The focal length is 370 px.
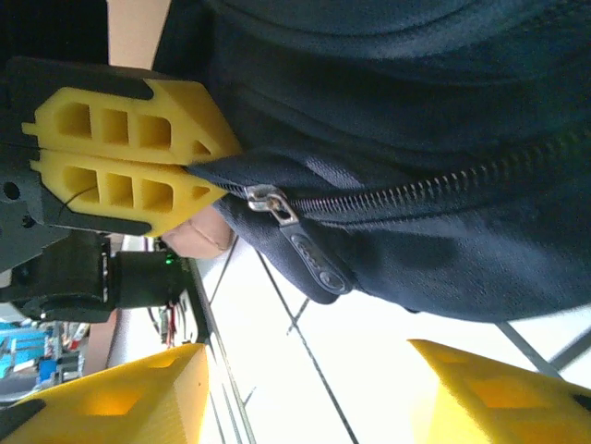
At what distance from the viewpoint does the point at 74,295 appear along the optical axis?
0.325 metres

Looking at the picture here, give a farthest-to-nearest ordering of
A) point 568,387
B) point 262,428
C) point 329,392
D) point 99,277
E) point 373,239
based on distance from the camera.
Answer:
point 99,277
point 262,428
point 329,392
point 373,239
point 568,387

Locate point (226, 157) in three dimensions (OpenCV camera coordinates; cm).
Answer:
(-2.2, -2.2, 11.8)

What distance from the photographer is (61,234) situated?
0.152 m

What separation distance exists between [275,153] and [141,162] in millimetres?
46

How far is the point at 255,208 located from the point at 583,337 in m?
0.105

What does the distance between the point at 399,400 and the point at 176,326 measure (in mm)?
297

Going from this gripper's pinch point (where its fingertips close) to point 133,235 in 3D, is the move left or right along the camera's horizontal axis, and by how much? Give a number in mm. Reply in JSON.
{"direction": "left", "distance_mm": 59}

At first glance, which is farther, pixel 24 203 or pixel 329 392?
pixel 329 392

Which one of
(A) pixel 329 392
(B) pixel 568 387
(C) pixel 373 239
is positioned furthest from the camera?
(A) pixel 329 392

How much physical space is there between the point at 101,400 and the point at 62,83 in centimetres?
8.9

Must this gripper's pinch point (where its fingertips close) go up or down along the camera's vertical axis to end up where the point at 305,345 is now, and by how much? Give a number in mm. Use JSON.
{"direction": "down", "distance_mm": 37}

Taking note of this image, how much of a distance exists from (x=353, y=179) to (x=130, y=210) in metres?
0.076

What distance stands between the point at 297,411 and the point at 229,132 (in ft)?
0.567

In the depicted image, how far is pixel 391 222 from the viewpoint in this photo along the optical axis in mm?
97

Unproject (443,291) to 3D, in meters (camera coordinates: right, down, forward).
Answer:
(0.043, 0.019, 0.106)

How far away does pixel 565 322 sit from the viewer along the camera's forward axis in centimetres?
11.0

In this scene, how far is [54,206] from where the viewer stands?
0.392ft

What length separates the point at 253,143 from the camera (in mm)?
131

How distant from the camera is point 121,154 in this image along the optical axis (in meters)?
0.116

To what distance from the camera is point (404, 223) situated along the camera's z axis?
0.096 metres

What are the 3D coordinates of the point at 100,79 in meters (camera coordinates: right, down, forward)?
(-0.058, -0.043, 0.107)

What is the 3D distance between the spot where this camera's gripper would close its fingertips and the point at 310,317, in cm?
12.4

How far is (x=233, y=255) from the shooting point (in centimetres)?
30.8

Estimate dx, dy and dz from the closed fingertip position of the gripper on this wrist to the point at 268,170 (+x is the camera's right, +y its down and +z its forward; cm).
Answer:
(-1.0, -5.1, 1.5)

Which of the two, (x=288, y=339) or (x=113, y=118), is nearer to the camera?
(x=113, y=118)
